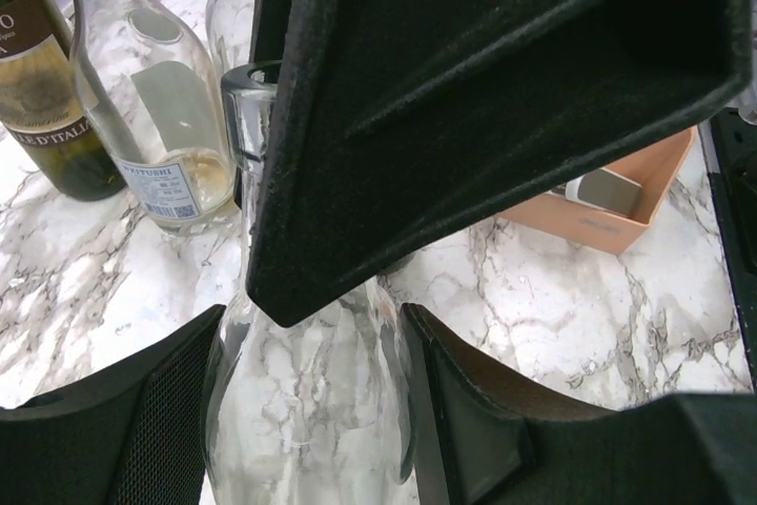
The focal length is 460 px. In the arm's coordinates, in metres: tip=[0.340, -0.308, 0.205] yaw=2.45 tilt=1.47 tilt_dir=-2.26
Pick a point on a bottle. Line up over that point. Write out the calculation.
Bottle: pixel (2, 37)
Spot straight below the gripper: (314, 315)
Gap right in the image ≈ -0.191 m
Gap up in the image ≈ 0.195 m
Image right, in the arm's axes = (cos(yaw), sin(yaw)) = (cos(2.45), sin(2.45)) = (-0.770, 0.638)
Image up, in the arm's axes = (-sin(yaw), cos(yaw)) = (-0.638, -0.770)
Move = gap right × image right + gap up × image up = -0.191 × (-0.770, 0.638) + 0.195 × (-0.638, -0.770) = (0.023, -0.272) m
New position = tip + move = (0.340, -0.308) + (0.023, -0.272) = (0.363, -0.580) m
Distance to move = √(0.023² + (-0.272)²) = 0.273 m
Lined up to begin with (within 0.02 m)? 0.273 ≥ 0.02, so no
